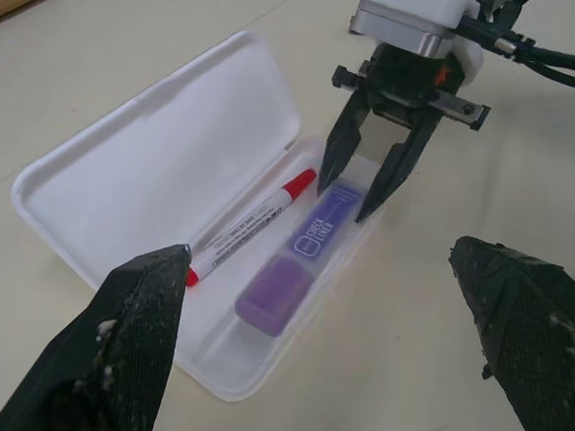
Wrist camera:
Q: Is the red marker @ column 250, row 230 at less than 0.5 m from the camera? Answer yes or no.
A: yes
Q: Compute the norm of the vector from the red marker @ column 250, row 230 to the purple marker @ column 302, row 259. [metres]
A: 0.056
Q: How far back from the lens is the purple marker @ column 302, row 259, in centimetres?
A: 24.1
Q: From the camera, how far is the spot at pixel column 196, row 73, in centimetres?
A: 26.6
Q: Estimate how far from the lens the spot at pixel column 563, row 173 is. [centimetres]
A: 31.8
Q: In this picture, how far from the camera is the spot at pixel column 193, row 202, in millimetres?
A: 274
